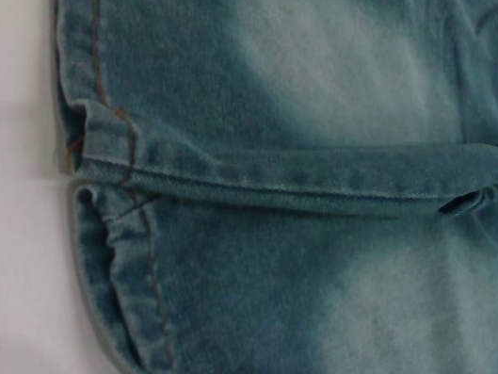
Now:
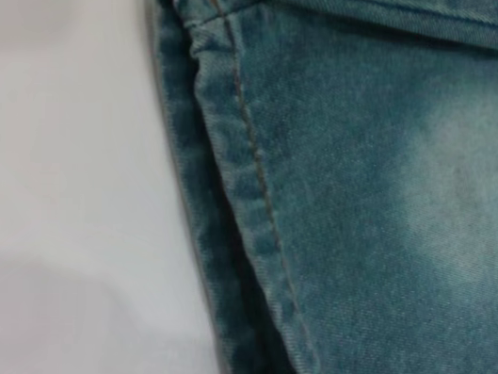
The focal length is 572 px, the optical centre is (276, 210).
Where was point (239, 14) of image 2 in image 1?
[155, 202]
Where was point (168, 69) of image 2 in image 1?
[88, 257]
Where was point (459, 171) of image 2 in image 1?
[376, 322]
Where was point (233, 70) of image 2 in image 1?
[148, 252]
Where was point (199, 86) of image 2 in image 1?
[114, 271]
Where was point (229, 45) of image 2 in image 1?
[144, 231]
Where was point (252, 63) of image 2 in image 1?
[168, 244]
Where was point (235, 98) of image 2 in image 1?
[148, 277]
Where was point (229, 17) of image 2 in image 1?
[145, 206]
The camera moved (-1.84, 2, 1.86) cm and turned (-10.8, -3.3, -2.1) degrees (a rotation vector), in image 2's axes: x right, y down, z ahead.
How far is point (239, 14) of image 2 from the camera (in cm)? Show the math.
Same point in image 1: (155, 202)
Lens distortion: small
With the camera's turn undone = (155, 202) rotated by (10.8, 3.3, 2.1) degrees = (189, 89)
Parallax in y = 89 - 14 = 75 px
Pixels from centre = 89 - 210 = -121 px
Depth = (focal length * move down - pixels from centre * move ahead) / parallax = (572 * 2 - (-121) * 1.86) / 75 = (1144 - (-225.06)) / 75 = 1369.06 / 75 = 18.3 cm
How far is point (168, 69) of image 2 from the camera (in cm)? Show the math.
Same point in image 1: (88, 257)
Lens distortion: small
With the camera's turn undone = (88, 257) rotated by (10.8, 3.3, 2.1) degrees = (124, 143)
Parallax in y = 143 - 69 = 74 px
Pixels from centre = 143 - 210 = -67 px
Depth = (focal length * move down - pixels from centre * move ahead) / parallax = (572 * 2 - (-67) * 1.86) / 74 = (1144 - (-124.62)) / 74 = 1268.62 / 74 = 17.1 cm
